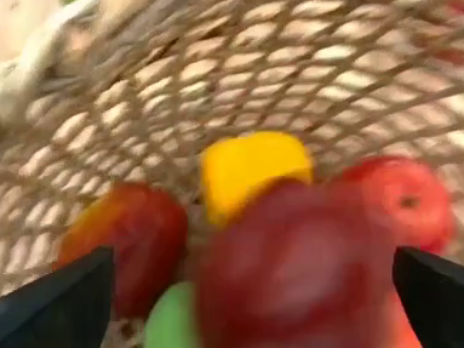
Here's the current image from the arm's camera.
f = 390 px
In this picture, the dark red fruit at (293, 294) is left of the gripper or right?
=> Right
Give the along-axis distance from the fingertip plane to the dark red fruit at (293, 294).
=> 3.3 centimeters
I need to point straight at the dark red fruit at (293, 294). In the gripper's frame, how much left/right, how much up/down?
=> Right 1.7 centimeters, then down 3.4 centimeters
